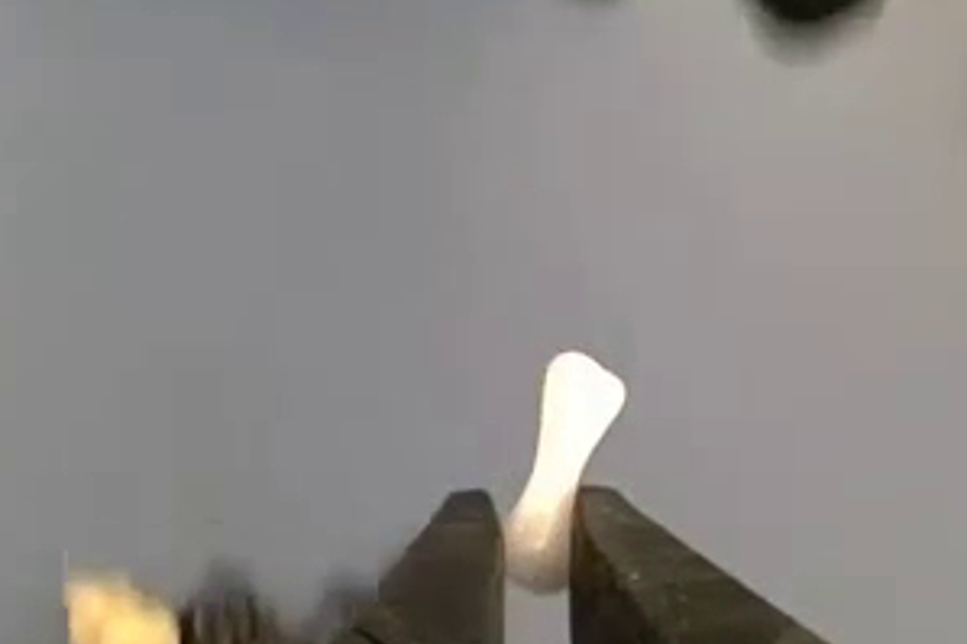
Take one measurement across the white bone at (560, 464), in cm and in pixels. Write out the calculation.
Real size: about 2.6 cm
Endpoints: (522, 584), (594, 359)
Apparent size = sqrt((594 - 522)^2 + (584 - 359)^2) = 236 px
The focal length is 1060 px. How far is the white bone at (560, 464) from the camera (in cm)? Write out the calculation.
Depth = focal length * real size / apparent size = 1060 * 2.6 / 236 = 11.7 cm
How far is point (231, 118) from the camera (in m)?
0.26
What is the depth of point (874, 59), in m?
0.35
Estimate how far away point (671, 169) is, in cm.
29.1
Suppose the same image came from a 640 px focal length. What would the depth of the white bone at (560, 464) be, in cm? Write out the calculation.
Depth = focal length * real size / apparent size = 640 * 2.6 / 236 = 7.1 cm
